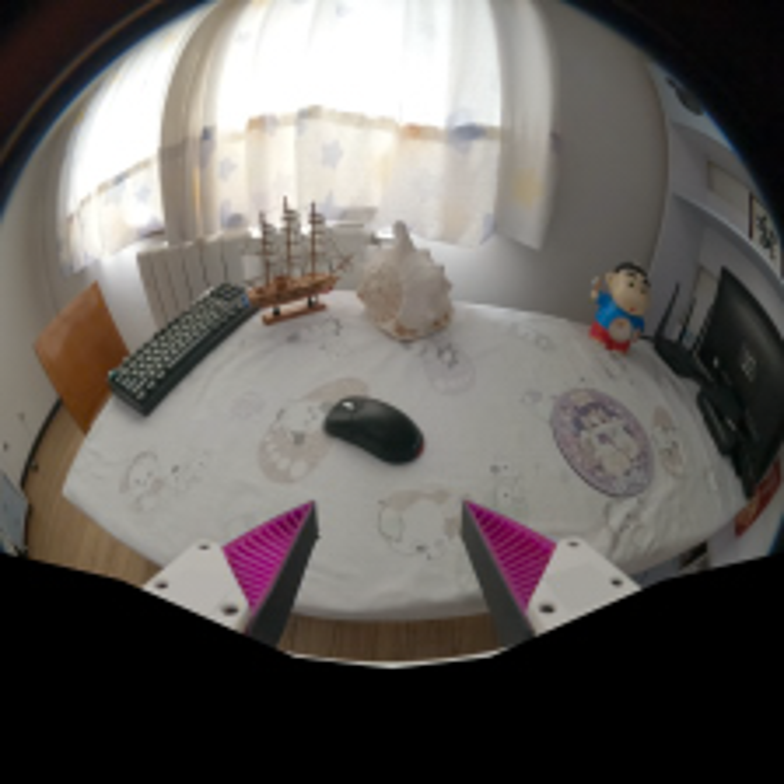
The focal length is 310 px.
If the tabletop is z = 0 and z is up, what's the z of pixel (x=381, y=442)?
Measured up from the tabletop, pixel (x=381, y=442) is at 1.5 centimetres.

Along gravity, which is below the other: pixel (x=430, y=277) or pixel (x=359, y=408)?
The one that's lower is pixel (x=359, y=408).

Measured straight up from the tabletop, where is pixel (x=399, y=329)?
Relative to the tabletop, the height of pixel (x=399, y=329) is 1.6 centimetres.

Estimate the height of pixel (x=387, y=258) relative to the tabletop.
Pixel (x=387, y=258) is 11.8 centimetres above the tabletop.

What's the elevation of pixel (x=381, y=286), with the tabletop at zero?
Relative to the tabletop, the height of pixel (x=381, y=286) is 7.6 centimetres.

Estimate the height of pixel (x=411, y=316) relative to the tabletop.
Measured up from the tabletop, pixel (x=411, y=316) is at 4.1 centimetres.

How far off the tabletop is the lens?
The lens's height over the tabletop is 30.5 centimetres.

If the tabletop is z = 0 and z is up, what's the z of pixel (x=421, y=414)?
Pixel (x=421, y=414) is 0.0 centimetres above the tabletop.

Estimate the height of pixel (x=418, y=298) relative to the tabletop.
Measured up from the tabletop, pixel (x=418, y=298) is at 7.4 centimetres.

